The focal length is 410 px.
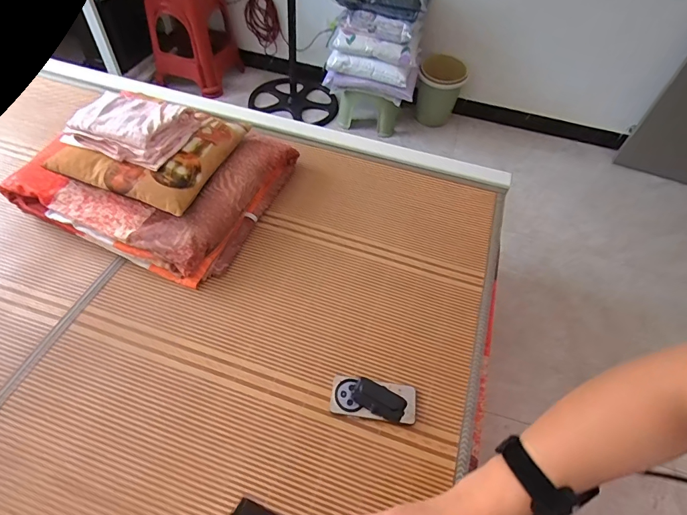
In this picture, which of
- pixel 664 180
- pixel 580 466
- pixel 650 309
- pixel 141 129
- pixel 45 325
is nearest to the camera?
pixel 580 466

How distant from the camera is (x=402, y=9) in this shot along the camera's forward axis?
2077 mm

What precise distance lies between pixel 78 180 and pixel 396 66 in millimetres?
1618

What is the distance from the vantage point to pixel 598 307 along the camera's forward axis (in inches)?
58.79

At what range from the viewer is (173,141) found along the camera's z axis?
3.493 ft

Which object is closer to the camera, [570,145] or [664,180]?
[664,180]

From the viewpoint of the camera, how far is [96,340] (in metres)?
0.897

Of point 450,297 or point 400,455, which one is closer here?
point 400,455

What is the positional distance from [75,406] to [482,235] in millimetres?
1070

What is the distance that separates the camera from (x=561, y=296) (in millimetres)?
1536

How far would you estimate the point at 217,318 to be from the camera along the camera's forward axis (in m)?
0.966

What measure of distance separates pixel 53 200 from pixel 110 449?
639mm

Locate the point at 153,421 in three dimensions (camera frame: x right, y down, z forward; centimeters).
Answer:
(-38.2, 32.9, 81.6)

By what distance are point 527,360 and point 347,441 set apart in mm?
858

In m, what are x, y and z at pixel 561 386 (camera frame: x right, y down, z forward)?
(0.703, 0.418, 1.310)

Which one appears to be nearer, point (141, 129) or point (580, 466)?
point (580, 466)

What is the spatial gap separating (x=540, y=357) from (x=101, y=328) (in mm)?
1326

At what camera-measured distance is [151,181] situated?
967 mm

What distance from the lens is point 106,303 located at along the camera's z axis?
3.143 feet

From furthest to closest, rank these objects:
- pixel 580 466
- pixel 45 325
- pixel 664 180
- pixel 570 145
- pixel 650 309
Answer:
pixel 570 145 → pixel 664 180 → pixel 650 309 → pixel 45 325 → pixel 580 466

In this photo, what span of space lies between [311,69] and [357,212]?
1849 mm

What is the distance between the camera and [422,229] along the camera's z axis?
117.4 cm

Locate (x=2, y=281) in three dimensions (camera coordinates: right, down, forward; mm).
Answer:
(-820, 59, 976)
